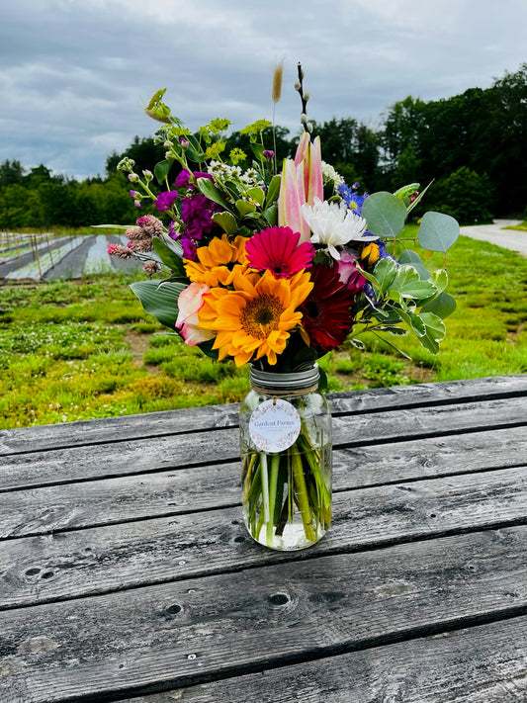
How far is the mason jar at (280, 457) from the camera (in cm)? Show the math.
Edges: (283, 373), (290, 550)
True size ≈ 28.7 cm
Size in the image = √((290 - 283)² + (550 - 373)²) = 177 px
Focal length ≈ 560 px
Distance = focal length · true size / size in the image = 560 · 28.7 / 177 = 90.8 cm
